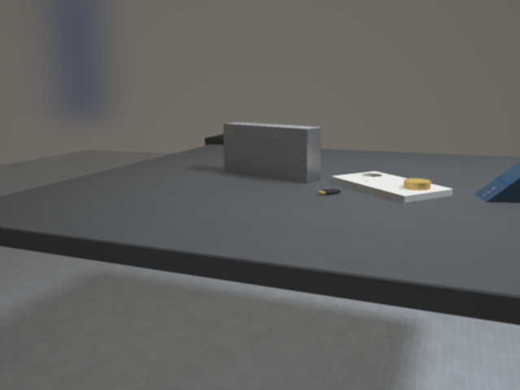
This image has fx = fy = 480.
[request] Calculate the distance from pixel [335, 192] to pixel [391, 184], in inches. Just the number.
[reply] 4.4
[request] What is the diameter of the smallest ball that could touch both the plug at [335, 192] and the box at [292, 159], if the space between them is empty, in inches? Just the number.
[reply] 3.5
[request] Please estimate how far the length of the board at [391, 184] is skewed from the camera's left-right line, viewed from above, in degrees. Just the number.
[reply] 63
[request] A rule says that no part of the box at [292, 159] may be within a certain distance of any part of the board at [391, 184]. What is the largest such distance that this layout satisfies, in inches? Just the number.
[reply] 1.1
